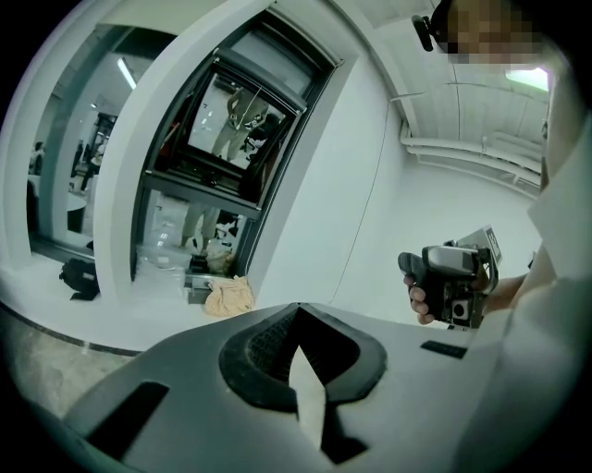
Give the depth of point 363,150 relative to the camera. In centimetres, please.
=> 93.9
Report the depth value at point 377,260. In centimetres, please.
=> 168.4
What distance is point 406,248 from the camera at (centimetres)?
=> 147.2
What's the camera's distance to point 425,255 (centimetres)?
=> 12.1
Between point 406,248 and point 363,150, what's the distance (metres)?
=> 1.285
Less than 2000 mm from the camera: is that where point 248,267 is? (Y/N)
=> Y
